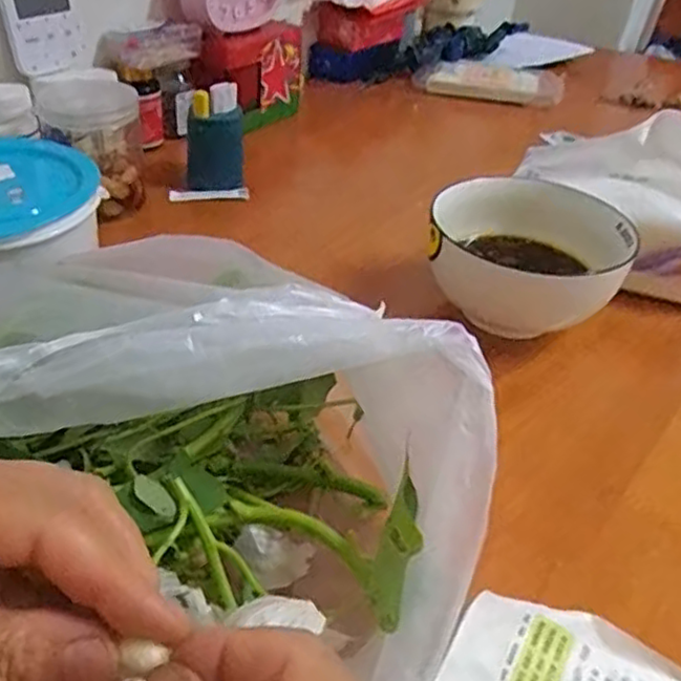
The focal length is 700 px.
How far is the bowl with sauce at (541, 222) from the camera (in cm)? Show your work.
Opposite edges: (428, 256), (637, 256)
Real span ~ 15.5 cm
Span in the image = 637 - 428 = 209 px
Depth = focal length * real span / span in the image = 700 * 15.5 / 209 = 51.9 cm
